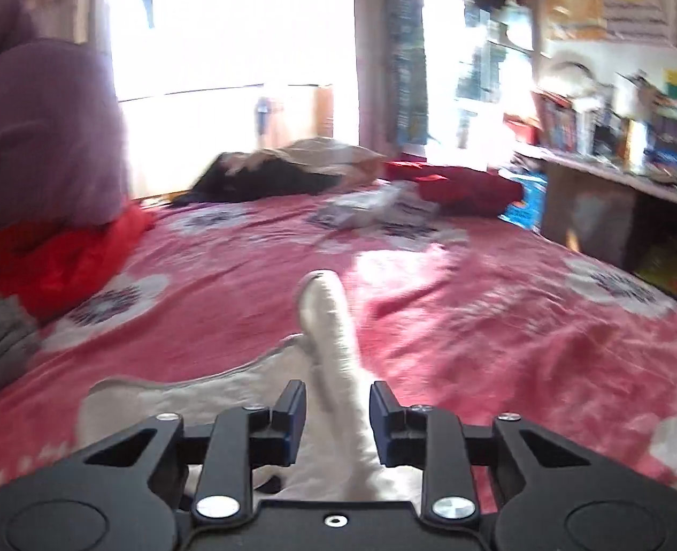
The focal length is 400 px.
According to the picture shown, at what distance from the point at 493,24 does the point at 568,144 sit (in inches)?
27.03

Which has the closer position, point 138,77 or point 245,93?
point 138,77

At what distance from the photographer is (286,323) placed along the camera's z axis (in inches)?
18.50

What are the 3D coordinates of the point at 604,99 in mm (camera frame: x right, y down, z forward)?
(1140, -774, 1311)

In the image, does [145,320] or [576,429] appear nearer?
[576,429]

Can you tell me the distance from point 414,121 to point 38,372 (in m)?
2.25

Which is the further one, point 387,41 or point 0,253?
point 387,41

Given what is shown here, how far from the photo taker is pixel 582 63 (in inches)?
56.49

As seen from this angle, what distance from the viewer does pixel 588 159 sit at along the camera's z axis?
1250mm

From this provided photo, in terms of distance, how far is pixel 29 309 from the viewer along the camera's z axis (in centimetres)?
44.1

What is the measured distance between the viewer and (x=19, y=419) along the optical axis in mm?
292

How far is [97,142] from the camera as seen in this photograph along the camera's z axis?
1.819 feet

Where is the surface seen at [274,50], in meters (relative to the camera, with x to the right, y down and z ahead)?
(-0.576, -2.064, 3.195)

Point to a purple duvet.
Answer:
(9, 129)

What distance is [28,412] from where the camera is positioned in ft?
0.99

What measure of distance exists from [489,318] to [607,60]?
1.68 meters

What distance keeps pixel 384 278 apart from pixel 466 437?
48.6cm

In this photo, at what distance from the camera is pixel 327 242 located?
73.6cm
